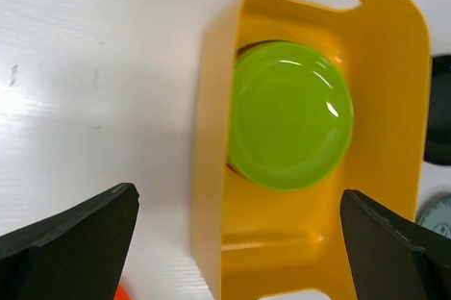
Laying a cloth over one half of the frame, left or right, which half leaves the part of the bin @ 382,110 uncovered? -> left
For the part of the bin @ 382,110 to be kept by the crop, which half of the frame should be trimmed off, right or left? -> left
